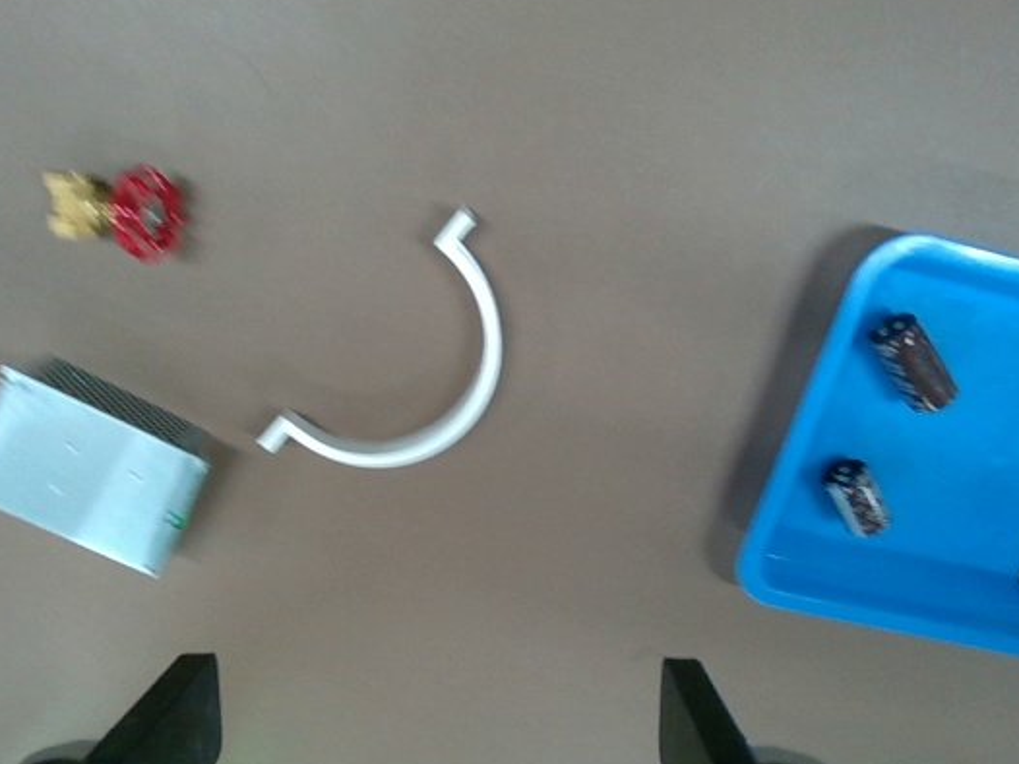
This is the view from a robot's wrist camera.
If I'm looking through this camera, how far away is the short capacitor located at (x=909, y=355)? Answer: 459 mm
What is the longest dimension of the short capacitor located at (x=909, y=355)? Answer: 66 mm
